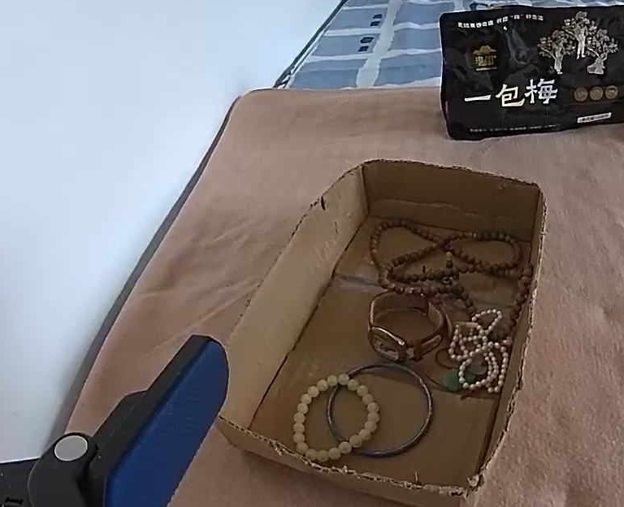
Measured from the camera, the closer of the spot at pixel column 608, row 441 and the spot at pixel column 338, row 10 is the spot at pixel column 608, row 441.
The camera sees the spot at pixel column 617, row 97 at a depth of 19 inches.
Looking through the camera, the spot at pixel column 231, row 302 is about 17 inches away.
